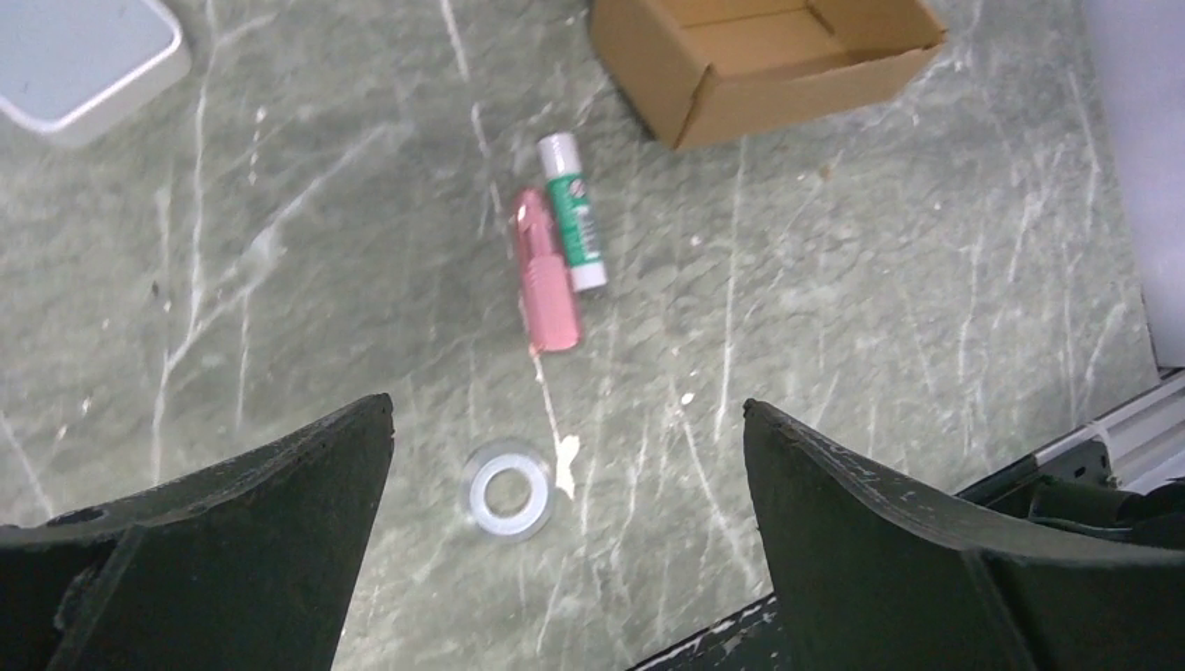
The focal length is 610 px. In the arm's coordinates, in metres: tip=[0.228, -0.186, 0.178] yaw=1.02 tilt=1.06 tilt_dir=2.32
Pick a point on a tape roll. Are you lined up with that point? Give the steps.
Tape roll: at (507, 455)
Going straight down, the gripper lands at: (436, 408)
Error right in the picture ≈ 0.035 m
Error up in the picture ≈ -0.023 m
Picture right, in the arm's axes = (cos(yaw), sin(yaw)) = (cos(1.02), sin(1.02)) = (0.523, 0.852)
Picture up, in the arm's axes = (-sin(yaw), cos(yaw)) = (-0.852, 0.523)
Move = error right · picture right + error up · picture up = 0.035 · (0.523, 0.852) + (-0.023) · (-0.852, 0.523) = (0.038, 0.018) m
Goal = tip + move = (0.228, -0.186) + (0.038, 0.018) = (0.266, -0.168) m
Length of the move = √(0.038² + 0.018²) = 0.042 m
Lined up (within 0.02 m)? 0.042 ≥ 0.02, so no
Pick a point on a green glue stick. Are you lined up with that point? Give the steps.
Green glue stick: at (556, 146)
Going straight down, the gripper lands at: (436, 408)
Error right in the picture ≈ 0.052 m
Error up in the picture ≈ 0.137 m
Picture right, in the arm's axes = (cos(yaw), sin(yaw)) = (cos(1.02), sin(1.02)) = (0.523, 0.852)
Picture up, in the arm's axes = (-sin(yaw), cos(yaw)) = (-0.852, 0.523)
Move = error right · picture right + error up · picture up = 0.052 · (0.523, 0.852) + 0.137 · (-0.852, 0.523) = (-0.090, 0.116) m
Goal = tip + move = (0.228, -0.186) + (-0.090, 0.116) = (0.138, -0.070) m
Length of the move = √((-0.090)² + 0.116²) = 0.147 m
Lined up (within 0.02 m)? 0.147 ≥ 0.02, so no
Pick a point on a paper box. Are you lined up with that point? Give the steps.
Paper box: at (702, 91)
Going straight down, the gripper lands at: (436, 408)
Error right in the picture ≈ 0.102 m
Error up in the picture ≈ 0.148 m
Picture right, in the arm's axes = (cos(yaw), sin(yaw)) = (cos(1.02), sin(1.02)) = (0.523, 0.852)
Picture up, in the arm's axes = (-sin(yaw), cos(yaw)) = (-0.852, 0.523)
Move = error right · picture right + error up · picture up = 0.102 · (0.523, 0.852) + 0.148 · (-0.852, 0.523) = (-0.073, 0.164) m
Goal = tip + move = (0.228, -0.186) + (-0.073, 0.164) = (0.155, -0.022) m
Length of the move = √((-0.073)² + 0.164²) = 0.180 m
Lined up (within 0.02 m)? 0.180 ≥ 0.02, so no
